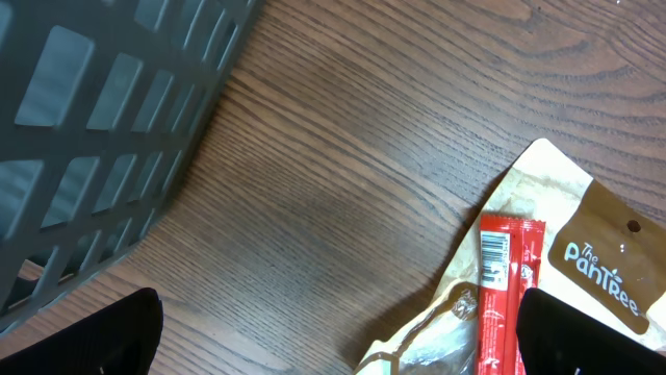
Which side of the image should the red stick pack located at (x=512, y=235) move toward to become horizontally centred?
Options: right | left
left

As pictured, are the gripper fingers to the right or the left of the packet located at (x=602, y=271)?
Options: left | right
left

